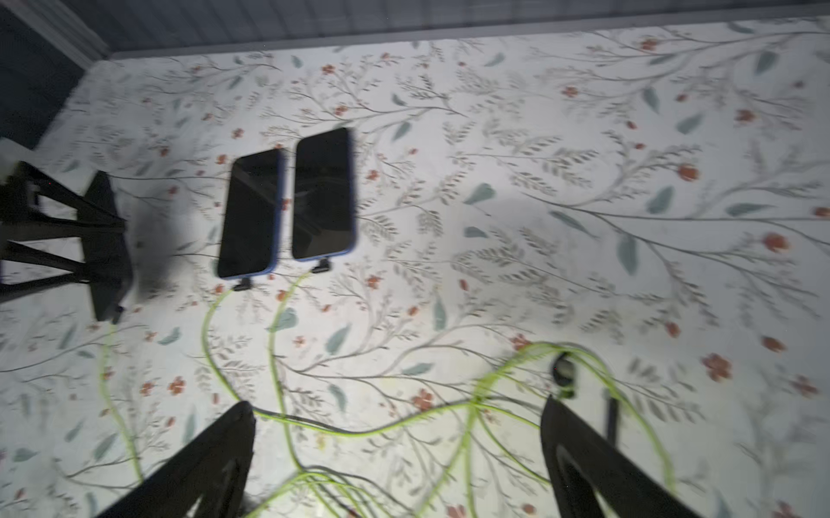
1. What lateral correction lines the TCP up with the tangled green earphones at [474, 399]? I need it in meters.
0.056 meters to the right
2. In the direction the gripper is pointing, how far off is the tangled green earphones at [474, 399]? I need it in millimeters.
~95 millimeters
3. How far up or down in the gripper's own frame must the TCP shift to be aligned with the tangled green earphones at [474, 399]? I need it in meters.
0.109 meters down
